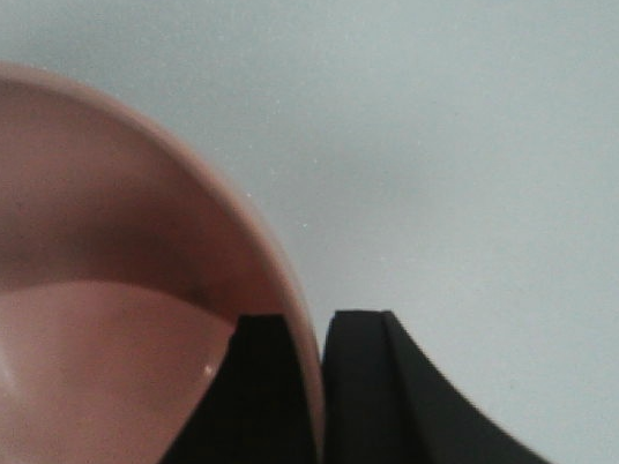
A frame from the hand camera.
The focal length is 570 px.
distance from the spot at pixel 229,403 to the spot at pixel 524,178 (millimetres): 184
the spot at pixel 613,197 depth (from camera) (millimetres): 235
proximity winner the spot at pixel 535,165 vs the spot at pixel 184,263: spot at pixel 184,263
